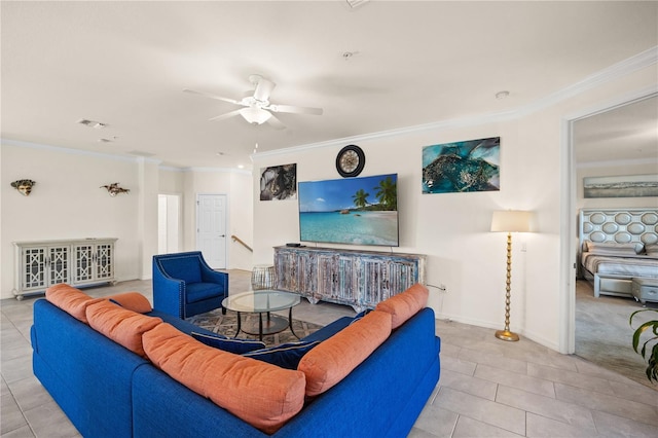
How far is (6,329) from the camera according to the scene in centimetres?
357

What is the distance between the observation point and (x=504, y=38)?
6.87 ft

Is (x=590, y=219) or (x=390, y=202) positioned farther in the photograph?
(x=590, y=219)

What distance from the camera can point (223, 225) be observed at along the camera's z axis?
305 inches

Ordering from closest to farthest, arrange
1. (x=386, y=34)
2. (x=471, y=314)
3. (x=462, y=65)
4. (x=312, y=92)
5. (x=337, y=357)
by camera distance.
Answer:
(x=337, y=357)
(x=386, y=34)
(x=462, y=65)
(x=312, y=92)
(x=471, y=314)

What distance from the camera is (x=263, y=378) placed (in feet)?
3.41

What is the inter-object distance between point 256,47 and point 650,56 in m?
2.92

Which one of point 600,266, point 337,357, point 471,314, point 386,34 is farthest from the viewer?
point 600,266

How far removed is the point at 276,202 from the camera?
18.4 feet

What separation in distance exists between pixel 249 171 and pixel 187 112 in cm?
442

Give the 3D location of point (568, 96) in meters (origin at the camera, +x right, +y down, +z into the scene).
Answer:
(2.30, -1.18, 2.91)

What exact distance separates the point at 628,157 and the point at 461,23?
6.41 m

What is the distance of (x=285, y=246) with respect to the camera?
5.11 m

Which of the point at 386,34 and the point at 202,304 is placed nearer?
the point at 386,34

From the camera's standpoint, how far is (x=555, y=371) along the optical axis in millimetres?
2619

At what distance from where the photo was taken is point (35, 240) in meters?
5.16

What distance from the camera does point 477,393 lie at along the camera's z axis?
2299 mm

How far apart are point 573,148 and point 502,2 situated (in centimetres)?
192

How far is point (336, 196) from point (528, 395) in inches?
127

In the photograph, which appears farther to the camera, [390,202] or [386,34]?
[390,202]

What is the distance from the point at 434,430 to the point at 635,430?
1.28 metres

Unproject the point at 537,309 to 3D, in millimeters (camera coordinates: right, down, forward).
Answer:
(2249, 983, 3262)

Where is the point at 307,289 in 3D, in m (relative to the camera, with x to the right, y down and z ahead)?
(-0.32, 1.08, 4.64)
